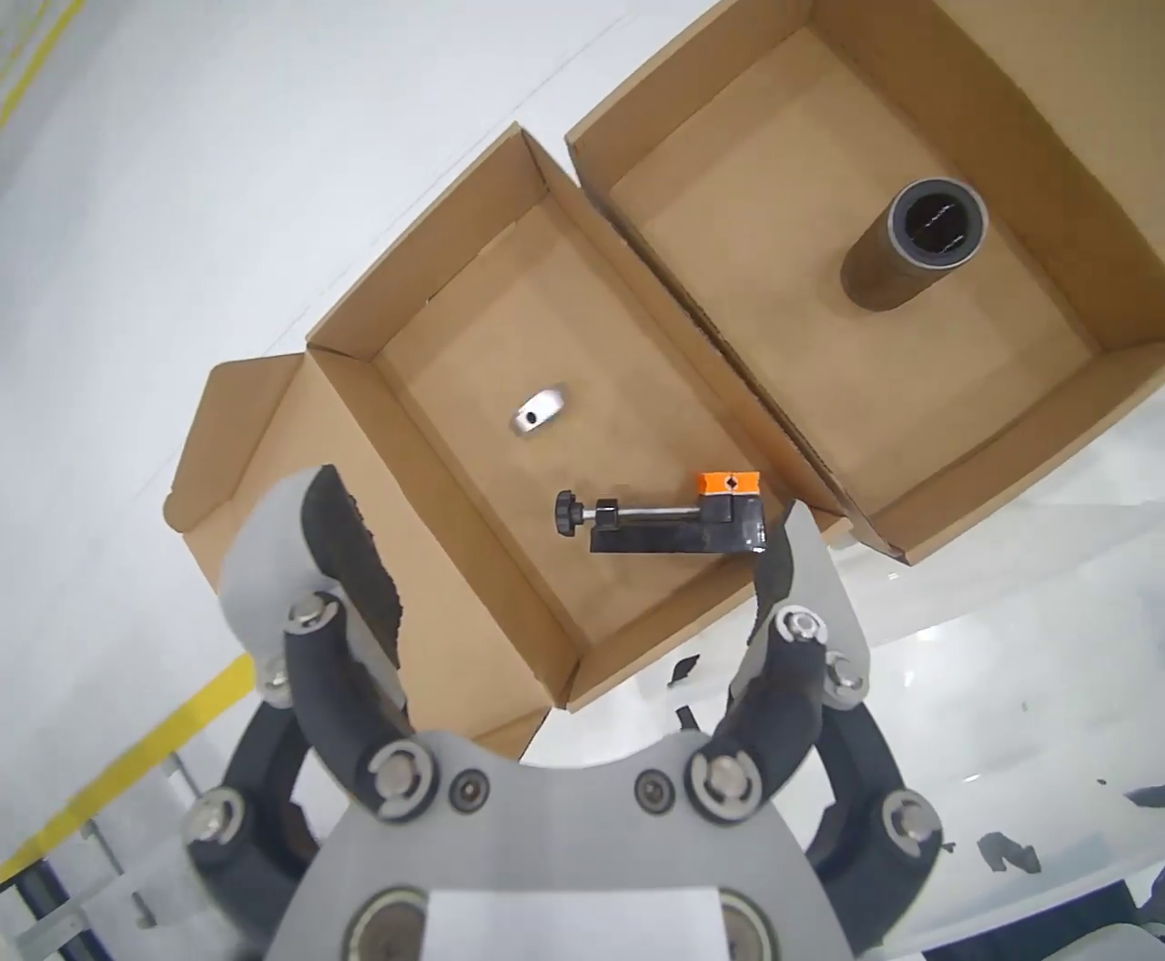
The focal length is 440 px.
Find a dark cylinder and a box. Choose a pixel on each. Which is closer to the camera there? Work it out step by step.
Dark cylinder: at (932, 228), depth ≈ 23.2 cm
Box: at (742, 161), depth ≈ 29.7 cm
Depths: 23.2 < 29.7
Answer: dark cylinder
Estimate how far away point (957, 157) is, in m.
0.261
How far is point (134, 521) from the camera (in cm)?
124.6
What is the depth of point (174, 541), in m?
1.216
